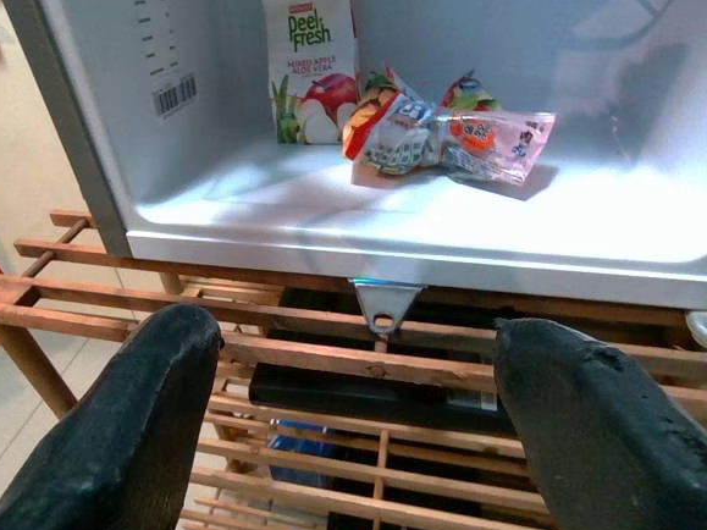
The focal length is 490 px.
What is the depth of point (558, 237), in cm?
30.0
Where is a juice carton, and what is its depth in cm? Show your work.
Location: (310, 66)
Opposite edges: (269, 74), (356, 68)
Span in the image = sqrt((356 - 269)**2 + (74 - 68)**2) = 87 px
True span ~ 7.0 cm
Depth = focal length * true span / span in the image = 490 * 7.0 / 87 = 39.4 cm
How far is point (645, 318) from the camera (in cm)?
30.4
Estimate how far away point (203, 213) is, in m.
0.353
